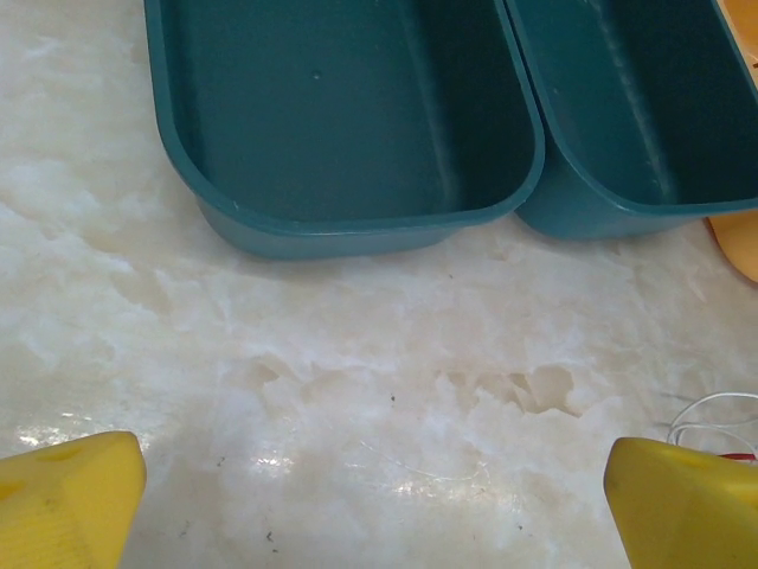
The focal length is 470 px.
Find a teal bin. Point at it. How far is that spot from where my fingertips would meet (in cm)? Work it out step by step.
Where the fingertips would meet: at (375, 458), depth ≈ 9.4 cm
Teal bin: at (329, 127), depth ≈ 25.5 cm
Ahead = object depth - fingertip depth = 25.5 - 9.4 = 16.1 cm
Right of the fingertips ≈ -2.3 cm
Down from the fingertips ≈ -12.3 cm
Total distance = sqrt(ahead^2 + right^2 + down^2) = sqrt(16.1^2 + (-2.3)^2 + (-12.3)^2) = 20.4 cm
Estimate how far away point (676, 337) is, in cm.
29.0
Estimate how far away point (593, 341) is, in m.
0.27
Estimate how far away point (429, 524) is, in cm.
21.2
